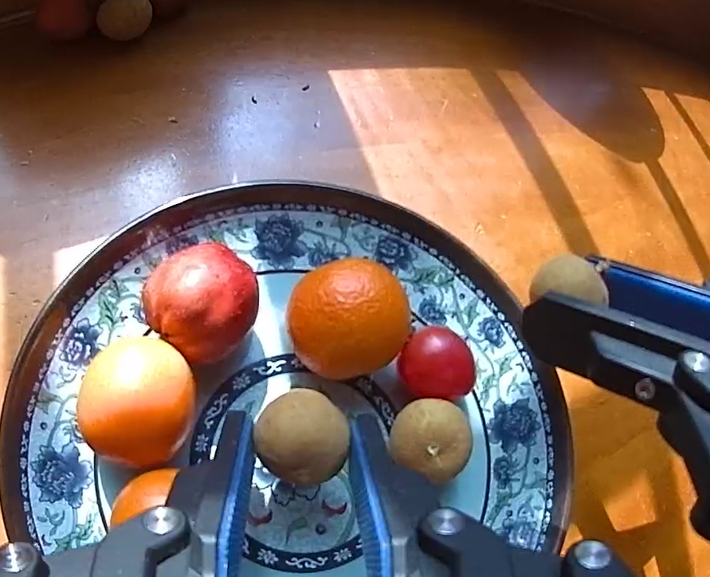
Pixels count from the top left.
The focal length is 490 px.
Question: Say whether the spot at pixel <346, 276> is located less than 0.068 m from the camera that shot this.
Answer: no

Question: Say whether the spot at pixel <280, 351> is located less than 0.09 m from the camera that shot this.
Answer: no

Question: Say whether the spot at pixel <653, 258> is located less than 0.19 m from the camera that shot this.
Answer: no

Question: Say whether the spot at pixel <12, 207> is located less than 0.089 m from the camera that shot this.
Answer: no

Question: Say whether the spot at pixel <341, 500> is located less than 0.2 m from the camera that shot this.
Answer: yes

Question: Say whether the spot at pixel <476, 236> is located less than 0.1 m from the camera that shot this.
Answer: no

